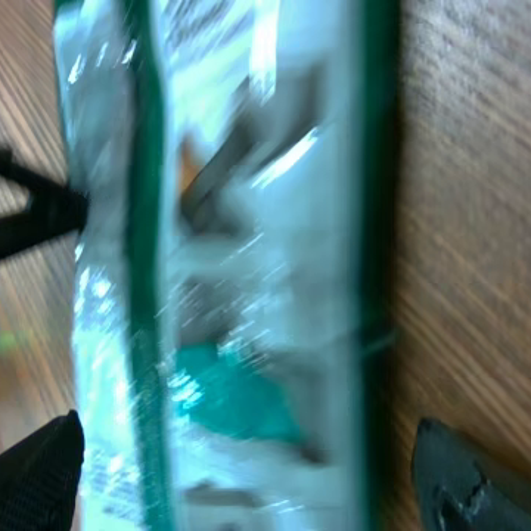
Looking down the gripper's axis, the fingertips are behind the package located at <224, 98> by 0.046 metres.
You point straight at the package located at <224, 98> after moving 0.005 metres left and 0.060 metres up.
